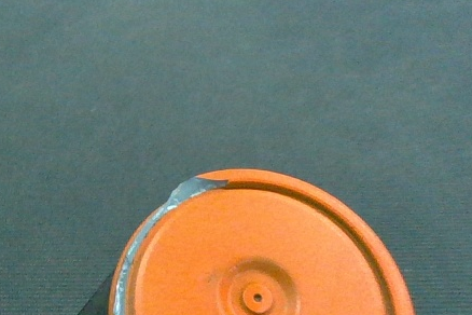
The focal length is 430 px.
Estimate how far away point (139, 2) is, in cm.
53.5
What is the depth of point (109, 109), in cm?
37.0
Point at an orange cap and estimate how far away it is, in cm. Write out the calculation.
Position in the image: (261, 311)
Edges: (110, 299), (410, 299)
Apparent size = 410 - 110 = 300 px
Real size ≈ 4.6 cm
Depth = focal length * real size / apparent size = 430 * 4.6 / 300 = 6.6 cm
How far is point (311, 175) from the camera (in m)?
0.304
